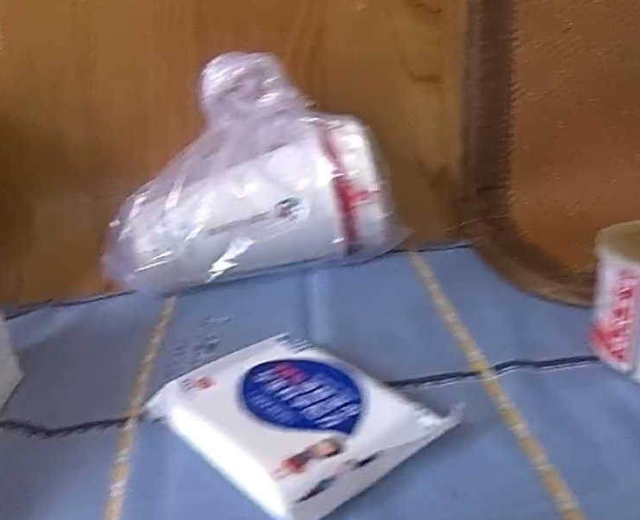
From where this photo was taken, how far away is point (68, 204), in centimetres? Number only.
46.4

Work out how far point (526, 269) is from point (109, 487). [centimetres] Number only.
26.2

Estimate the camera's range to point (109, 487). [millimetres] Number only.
225

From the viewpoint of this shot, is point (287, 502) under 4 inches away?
no

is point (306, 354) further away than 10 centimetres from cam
yes

